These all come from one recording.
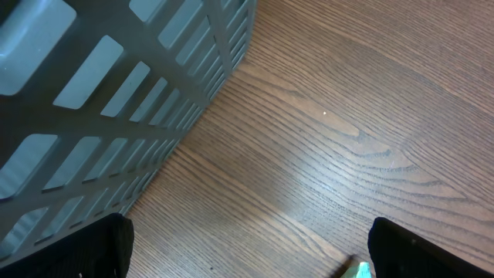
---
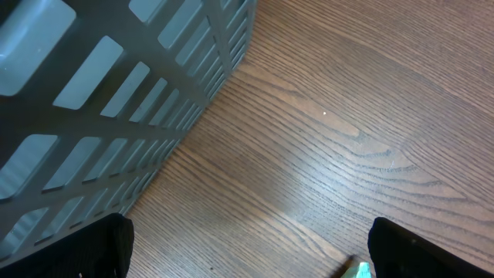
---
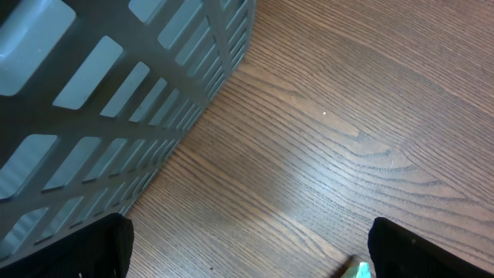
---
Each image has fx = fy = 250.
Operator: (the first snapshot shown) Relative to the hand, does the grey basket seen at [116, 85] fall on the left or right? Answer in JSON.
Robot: {"result": "left"}
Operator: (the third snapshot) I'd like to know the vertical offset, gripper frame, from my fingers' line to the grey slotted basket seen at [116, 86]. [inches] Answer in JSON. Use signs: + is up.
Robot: {"up_in": 1.8}
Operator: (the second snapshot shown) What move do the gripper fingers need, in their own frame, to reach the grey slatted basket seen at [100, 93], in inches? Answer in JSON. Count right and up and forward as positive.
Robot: {"right_in": -2.3, "up_in": 1.8, "forward_in": 1.1}
